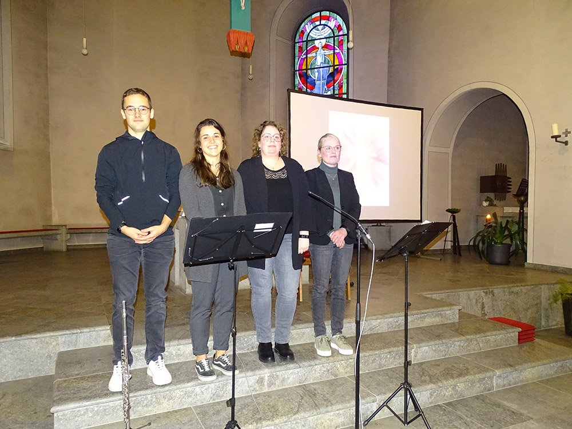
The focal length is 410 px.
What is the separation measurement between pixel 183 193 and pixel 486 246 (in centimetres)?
575

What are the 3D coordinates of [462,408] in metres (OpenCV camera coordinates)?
(1.19, 1.31, 2.75)

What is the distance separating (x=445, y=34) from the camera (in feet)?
23.1

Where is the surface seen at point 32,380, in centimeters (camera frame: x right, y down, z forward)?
(-168, 110, 269)

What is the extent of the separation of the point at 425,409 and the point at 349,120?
3494 mm

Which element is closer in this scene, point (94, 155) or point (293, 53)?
point (94, 155)

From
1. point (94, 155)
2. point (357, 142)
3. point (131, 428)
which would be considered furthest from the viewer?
point (94, 155)

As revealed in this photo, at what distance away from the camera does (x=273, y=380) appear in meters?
2.63

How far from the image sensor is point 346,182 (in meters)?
2.92

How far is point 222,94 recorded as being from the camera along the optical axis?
9.02 metres

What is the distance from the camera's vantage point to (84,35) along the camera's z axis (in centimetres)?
756

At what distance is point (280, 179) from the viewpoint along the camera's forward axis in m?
2.55

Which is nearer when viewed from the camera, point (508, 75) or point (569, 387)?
point (569, 387)

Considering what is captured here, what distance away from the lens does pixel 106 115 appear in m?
7.85

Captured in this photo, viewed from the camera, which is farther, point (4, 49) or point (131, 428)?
point (4, 49)

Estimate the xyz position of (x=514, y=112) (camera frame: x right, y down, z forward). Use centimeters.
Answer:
(501, -224, 891)

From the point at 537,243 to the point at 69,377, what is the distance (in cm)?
605

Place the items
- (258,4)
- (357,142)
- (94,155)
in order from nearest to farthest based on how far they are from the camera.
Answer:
(357,142), (94,155), (258,4)

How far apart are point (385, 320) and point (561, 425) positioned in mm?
1357

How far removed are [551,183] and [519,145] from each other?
391 centimetres

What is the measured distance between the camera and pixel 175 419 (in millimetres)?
2244

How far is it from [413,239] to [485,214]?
23.1 ft

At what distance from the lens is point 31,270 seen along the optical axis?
524 cm
